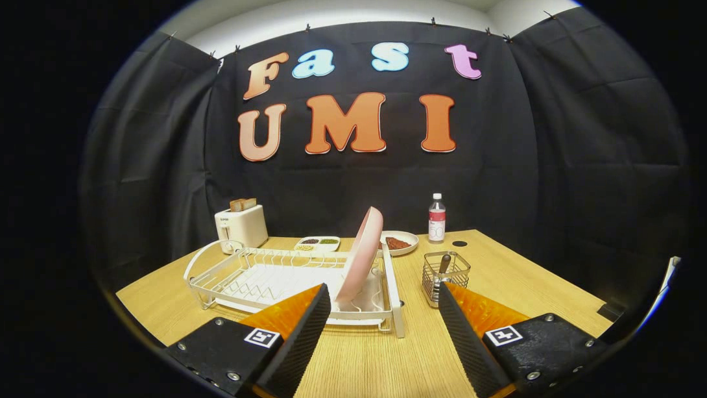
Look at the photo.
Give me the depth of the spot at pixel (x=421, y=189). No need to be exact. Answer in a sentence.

The camera is separated from the spot at pixel (x=421, y=189) by 87 cm.

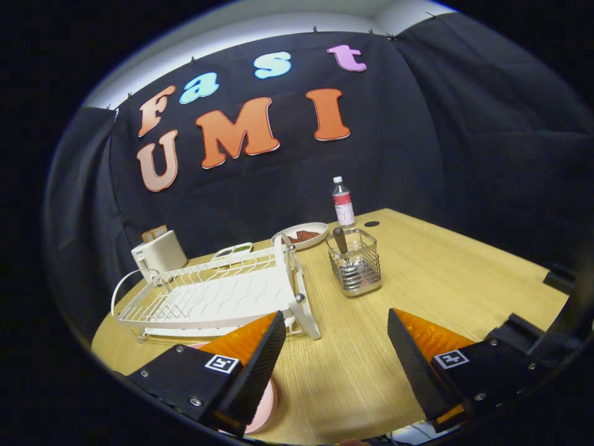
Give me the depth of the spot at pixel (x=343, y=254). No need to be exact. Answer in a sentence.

The camera is separated from the spot at pixel (x=343, y=254) by 29 cm.

